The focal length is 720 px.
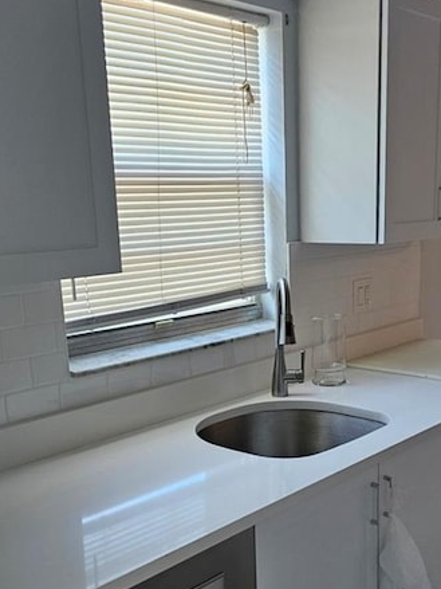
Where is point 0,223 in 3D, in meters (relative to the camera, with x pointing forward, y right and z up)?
(1.46, -0.43, 0.13)

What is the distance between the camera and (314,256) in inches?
107

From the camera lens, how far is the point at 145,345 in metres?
2.24

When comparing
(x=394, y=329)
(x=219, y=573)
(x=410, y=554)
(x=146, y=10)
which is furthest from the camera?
(x=394, y=329)

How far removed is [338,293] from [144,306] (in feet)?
2.94

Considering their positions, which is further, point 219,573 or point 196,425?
point 196,425

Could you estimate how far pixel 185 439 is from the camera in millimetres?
1996

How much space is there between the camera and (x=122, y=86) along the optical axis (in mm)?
2169

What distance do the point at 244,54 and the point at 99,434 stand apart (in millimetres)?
1382

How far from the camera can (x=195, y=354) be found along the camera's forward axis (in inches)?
89.9

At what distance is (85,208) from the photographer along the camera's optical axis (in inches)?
62.9

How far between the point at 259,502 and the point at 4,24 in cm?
108

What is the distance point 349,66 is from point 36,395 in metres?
1.48

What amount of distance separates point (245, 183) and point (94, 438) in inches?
42.5

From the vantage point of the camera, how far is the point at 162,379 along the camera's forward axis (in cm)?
219

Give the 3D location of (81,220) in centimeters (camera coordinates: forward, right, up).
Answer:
(159, -30, 15)

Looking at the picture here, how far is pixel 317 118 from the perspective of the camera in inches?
102

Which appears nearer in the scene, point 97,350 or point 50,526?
point 50,526

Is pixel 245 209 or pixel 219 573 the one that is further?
pixel 245 209

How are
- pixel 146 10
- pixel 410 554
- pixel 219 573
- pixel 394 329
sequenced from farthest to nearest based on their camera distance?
pixel 394 329
pixel 146 10
pixel 410 554
pixel 219 573

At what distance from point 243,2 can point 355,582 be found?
1.80m

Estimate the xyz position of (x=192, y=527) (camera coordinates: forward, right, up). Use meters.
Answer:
(1.41, -0.06, -0.47)

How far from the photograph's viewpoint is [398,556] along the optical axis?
6.03 feet
